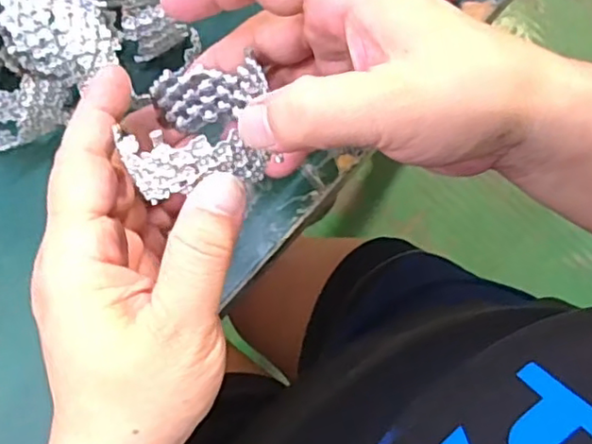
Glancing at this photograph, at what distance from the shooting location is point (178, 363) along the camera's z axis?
20.1 centimetres

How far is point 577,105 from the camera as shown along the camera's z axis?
199 millimetres

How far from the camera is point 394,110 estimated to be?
7.25 inches

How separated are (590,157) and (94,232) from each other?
17.0cm

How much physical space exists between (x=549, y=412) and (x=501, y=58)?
11.1 centimetres

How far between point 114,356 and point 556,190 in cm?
16.9

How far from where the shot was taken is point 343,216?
3.466ft

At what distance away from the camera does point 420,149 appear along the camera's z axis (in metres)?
0.192

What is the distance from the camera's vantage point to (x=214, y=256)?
0.202 meters

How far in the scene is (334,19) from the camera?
20.6 centimetres

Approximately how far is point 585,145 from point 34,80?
23.9 cm

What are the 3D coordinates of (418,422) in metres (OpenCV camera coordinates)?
(0.045, 0.073, 0.222)

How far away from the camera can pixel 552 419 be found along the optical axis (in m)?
0.178

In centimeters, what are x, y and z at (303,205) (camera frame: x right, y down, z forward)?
(0.5, -0.8, 31.2)

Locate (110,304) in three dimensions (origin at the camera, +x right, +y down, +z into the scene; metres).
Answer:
(-0.058, 0.026, 0.203)

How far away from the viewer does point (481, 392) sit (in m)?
0.207

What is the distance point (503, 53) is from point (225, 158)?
9.7 cm

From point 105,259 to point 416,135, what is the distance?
10.9 centimetres
